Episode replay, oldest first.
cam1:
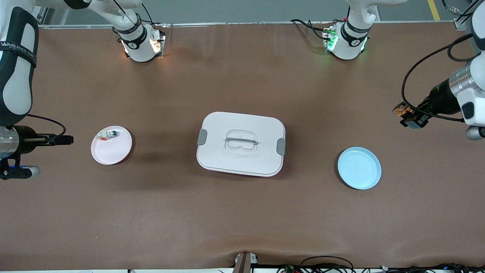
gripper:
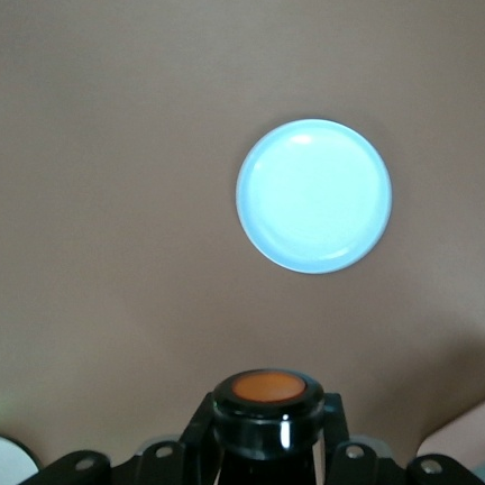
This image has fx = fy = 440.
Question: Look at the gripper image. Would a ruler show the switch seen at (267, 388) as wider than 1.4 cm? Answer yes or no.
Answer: yes

